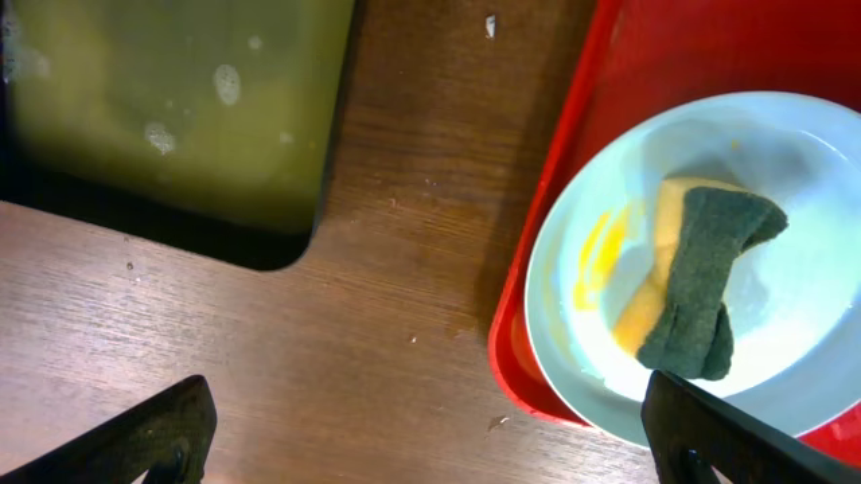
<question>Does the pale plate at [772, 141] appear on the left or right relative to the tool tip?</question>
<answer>Right.</answer>
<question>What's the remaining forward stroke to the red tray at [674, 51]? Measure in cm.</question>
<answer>14.9 cm.</answer>
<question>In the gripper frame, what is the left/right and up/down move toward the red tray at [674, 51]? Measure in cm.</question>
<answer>Right by 11.3 cm, up by 6.4 cm.</answer>
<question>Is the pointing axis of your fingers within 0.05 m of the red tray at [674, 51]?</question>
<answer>No.</answer>
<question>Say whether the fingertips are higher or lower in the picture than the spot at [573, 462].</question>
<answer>Higher.</answer>
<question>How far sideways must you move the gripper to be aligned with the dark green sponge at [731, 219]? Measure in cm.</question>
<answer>Right by 12.5 cm.</answer>
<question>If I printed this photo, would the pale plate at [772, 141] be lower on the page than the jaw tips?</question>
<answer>No.</answer>
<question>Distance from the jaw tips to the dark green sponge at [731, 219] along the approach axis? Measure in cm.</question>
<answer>9.5 cm.</answer>
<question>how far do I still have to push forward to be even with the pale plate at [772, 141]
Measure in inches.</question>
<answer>5.3 in.</answer>
